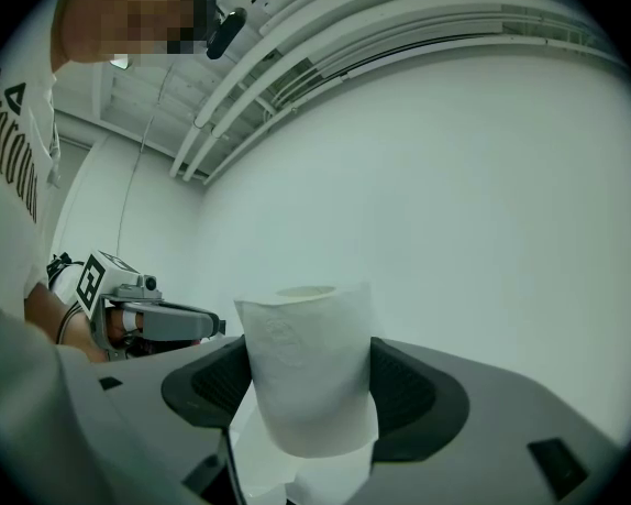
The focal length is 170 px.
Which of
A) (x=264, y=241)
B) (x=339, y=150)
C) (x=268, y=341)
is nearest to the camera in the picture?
(x=268, y=341)

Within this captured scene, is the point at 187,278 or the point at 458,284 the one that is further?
the point at 187,278

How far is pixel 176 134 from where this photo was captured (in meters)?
1.354

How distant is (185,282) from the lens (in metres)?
1.558

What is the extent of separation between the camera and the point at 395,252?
47.8 cm

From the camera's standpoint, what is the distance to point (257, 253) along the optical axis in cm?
86.6

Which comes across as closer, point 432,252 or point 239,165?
point 432,252

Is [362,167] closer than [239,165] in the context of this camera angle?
Yes

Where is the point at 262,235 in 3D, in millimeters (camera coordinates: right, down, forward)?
(-292, -91, 881)

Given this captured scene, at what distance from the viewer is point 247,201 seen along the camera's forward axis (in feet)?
3.525

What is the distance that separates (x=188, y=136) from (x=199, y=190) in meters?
0.911

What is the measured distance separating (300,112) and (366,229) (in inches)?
43.08

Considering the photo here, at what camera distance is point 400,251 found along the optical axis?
18.47 inches

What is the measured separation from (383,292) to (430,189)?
1.163 ft

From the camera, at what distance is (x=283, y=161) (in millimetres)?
949

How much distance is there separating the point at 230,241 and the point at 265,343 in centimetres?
118.1

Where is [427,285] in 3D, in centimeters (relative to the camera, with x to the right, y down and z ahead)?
(30.6, 8.9, 40.5)

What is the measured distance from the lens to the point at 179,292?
1.489 m

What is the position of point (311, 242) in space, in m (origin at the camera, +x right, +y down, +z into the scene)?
(-0.015, -0.040, 0.671)

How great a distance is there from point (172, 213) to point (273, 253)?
1.727 metres

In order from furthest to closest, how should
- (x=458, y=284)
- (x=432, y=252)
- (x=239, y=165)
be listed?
1. (x=239, y=165)
2. (x=432, y=252)
3. (x=458, y=284)

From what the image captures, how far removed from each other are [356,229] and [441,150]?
1.375 feet

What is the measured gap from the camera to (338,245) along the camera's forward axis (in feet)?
1.964
